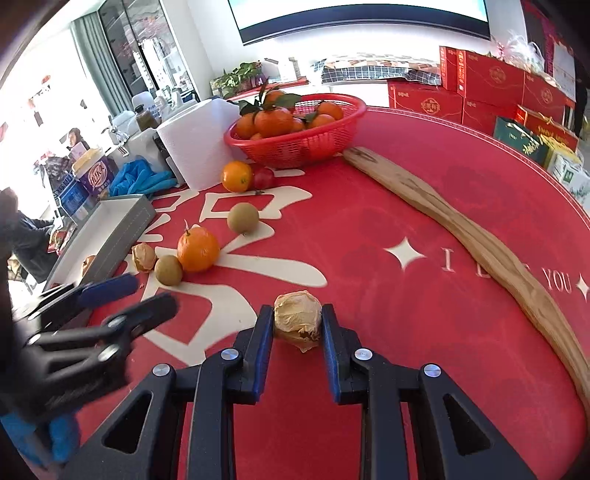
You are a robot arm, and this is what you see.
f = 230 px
### Say the depth of the point at (270, 274).
0.156 metres

### Where in the image can you see a papery husked fruit?
(297, 319)

### distance from camera to the point at (353, 74)?
1.030 metres

